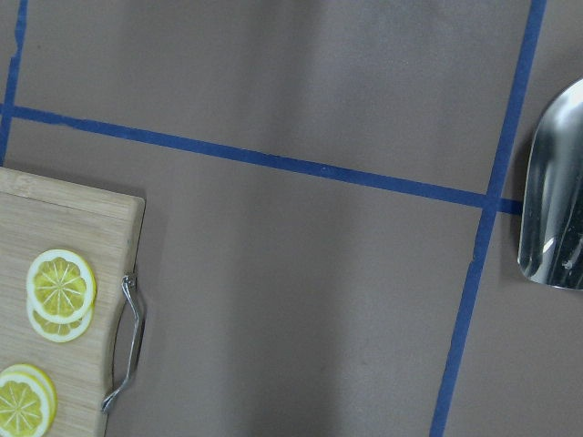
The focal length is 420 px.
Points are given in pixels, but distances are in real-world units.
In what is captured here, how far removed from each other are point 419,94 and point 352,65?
5.4cm

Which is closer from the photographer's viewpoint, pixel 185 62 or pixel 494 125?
pixel 494 125

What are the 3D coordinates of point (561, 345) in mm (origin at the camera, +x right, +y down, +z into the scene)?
(192, 92, 300)

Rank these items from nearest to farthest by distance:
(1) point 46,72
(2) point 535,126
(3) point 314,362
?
1. (2) point 535,126
2. (3) point 314,362
3. (1) point 46,72

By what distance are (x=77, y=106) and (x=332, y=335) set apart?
0.279 metres

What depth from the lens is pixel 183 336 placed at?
0.344 metres

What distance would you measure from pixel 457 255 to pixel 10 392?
0.371 meters

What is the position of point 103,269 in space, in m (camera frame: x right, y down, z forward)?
(-0.149, 0.042, 0.332)

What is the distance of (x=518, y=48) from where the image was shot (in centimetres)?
29.5

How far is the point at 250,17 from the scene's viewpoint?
0.323m

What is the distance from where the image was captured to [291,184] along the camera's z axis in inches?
12.78

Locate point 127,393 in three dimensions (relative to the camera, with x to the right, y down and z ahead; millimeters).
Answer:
(-139, 148, 353)

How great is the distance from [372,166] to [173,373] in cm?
23.2

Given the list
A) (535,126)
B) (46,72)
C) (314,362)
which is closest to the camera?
(535,126)

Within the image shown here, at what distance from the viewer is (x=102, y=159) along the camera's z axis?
1.140ft

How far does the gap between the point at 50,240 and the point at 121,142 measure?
97 millimetres

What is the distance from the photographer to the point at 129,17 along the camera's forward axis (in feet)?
1.110

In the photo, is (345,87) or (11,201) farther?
(11,201)

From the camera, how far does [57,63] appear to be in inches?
13.77

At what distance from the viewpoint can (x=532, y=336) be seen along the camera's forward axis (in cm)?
30.3

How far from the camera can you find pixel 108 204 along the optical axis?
33.0 cm

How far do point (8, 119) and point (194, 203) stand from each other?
7.14 inches
